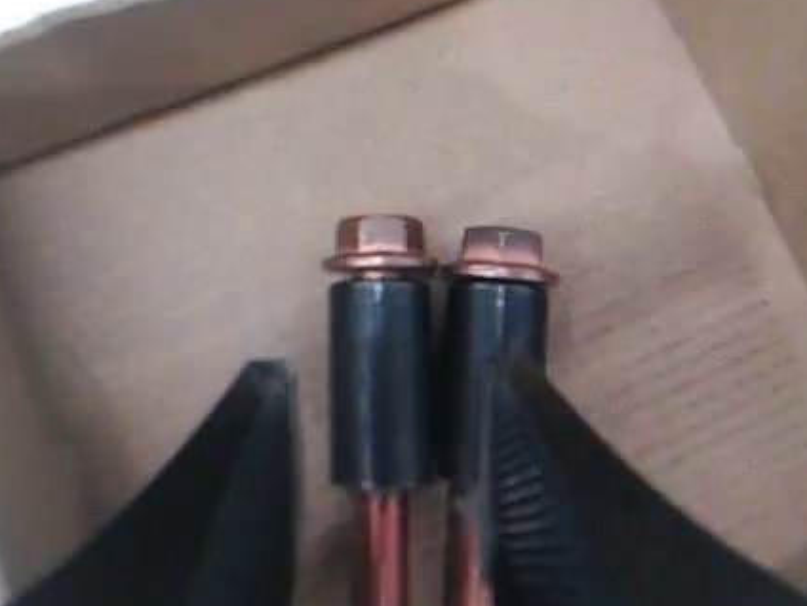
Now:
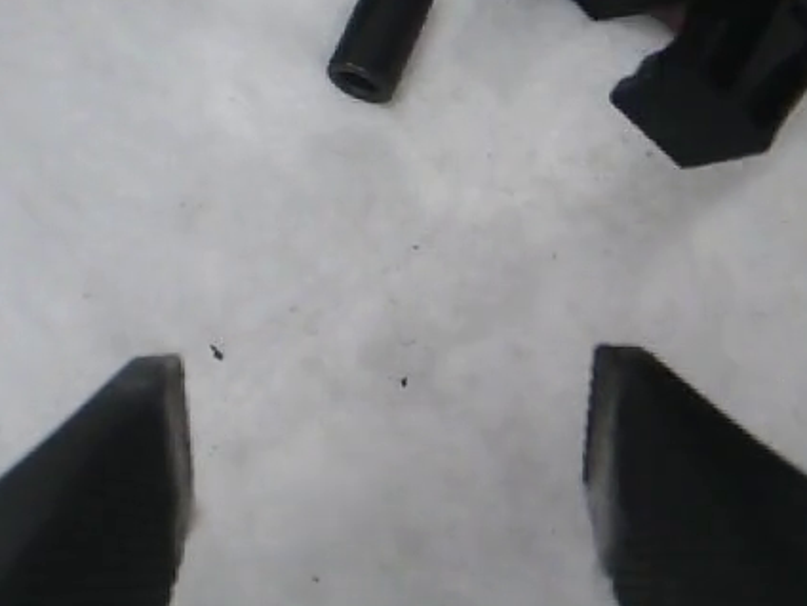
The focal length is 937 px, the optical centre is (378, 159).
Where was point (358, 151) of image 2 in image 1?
out of view
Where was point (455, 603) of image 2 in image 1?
out of view
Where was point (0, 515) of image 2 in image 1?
on the gripper
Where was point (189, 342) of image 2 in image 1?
out of view
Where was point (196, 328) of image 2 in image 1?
out of view
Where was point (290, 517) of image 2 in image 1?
out of view
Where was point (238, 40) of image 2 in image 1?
out of view
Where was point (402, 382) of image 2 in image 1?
out of view
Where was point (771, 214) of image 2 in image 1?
out of view
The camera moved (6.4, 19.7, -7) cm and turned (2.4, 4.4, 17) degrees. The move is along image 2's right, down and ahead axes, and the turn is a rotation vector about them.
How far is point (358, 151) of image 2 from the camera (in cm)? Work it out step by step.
In image 1: out of view, so can't triangulate
Depth ≈ 21.9 cm
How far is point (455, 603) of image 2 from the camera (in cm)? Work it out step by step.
In image 1: out of view, so can't triangulate
Depth ≈ 19.7 cm
